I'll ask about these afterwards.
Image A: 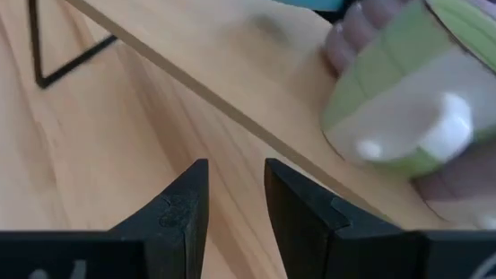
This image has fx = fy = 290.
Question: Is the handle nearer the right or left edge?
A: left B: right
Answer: B

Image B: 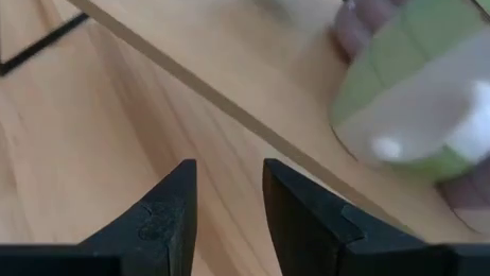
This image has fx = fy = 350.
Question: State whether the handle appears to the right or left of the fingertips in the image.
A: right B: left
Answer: A

